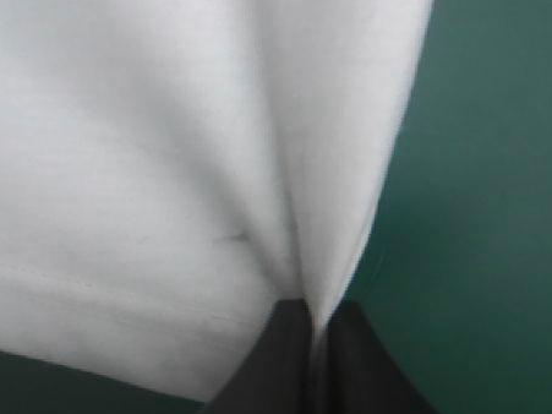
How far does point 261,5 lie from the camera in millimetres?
150

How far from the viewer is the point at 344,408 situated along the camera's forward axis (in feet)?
0.276

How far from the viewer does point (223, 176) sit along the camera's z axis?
15.5 cm

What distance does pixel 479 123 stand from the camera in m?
0.162

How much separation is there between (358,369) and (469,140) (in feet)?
0.304

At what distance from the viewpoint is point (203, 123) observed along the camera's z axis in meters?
0.154

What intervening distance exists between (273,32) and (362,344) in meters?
0.085

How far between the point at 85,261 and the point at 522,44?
12.9cm

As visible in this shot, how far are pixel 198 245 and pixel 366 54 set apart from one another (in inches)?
2.57

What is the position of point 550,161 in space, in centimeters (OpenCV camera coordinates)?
(7.6, -1.3, 16.4)

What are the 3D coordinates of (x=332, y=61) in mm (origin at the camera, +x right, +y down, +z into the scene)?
(14, -36, 149)

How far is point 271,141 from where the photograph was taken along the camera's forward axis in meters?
0.153

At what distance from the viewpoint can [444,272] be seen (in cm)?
17.0

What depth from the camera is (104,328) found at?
16.4cm

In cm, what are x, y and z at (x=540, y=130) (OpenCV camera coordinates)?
(7.2, -2.1, 16.2)

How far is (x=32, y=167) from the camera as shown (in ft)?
0.522

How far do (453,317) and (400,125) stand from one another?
0.058 metres
